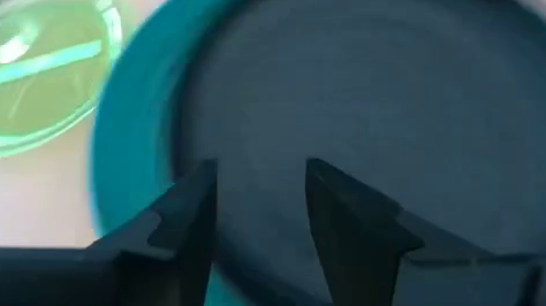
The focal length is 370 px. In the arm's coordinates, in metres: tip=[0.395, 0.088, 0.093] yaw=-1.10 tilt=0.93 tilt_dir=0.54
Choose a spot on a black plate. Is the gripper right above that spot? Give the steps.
Black plate: at (379, 68)
Going straight down, the gripper lands at: (263, 238)
Error right in the image ~ 0.070 m
Error up in the image ~ 0.088 m
Image right, in the arm's axes = (cos(yaw), sin(yaw)) = (cos(-1.10), sin(-1.10)) = (0.454, -0.891)
Image up, in the arm's axes = (-sin(yaw), cos(yaw)) = (0.891, 0.454)
Move = error right * image right + error up * image up = 0.070 * (0.454, -0.891) + 0.088 * (0.891, 0.454) = (0.110, -0.022) m
Target = tip + move = (0.395, 0.088) + (0.110, -0.022) = (0.505, 0.066) m
Distance to move = sqrt(0.110**2 + (-0.022)**2) = 0.112 m
Lined up (within 0.02 m)? 0.112 >= 0.02, so no
